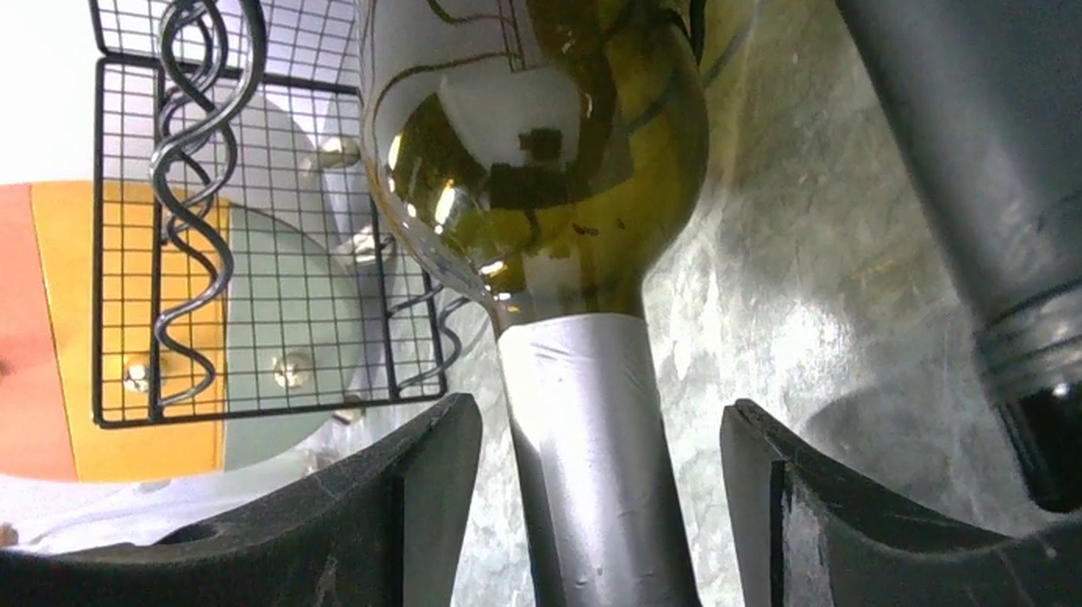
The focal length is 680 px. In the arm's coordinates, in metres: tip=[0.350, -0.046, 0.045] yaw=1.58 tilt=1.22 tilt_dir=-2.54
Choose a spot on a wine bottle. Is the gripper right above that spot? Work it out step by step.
Wine bottle: pixel (533, 103)
Spot straight below the gripper: (733, 403)
Error right in the picture ≈ 0.020 m (as if seen from straight overhead; perspective puts the point's pixel left of the landing spot)
Error up in the picture ≈ 0.058 m
Picture right, in the arm's axes = (cos(yaw), sin(yaw)) = (cos(1.58), sin(1.58)) = (-0.009, 1.000)
Picture up, in the arm's axes = (-sin(yaw), cos(yaw)) = (-1.000, -0.009)
Move = error right × picture right + error up × picture up = 0.020 × (-0.009, 1.000) + 0.058 × (-1.000, -0.009) = (-0.058, 0.019) m
Goal = tip + move = (0.350, -0.046) + (-0.058, 0.019) = (0.292, -0.027) m
Distance to move = √((-0.058)² + 0.019²) = 0.061 m
Lined up (within 0.02 m)? 0.061 ≥ 0.02, so no
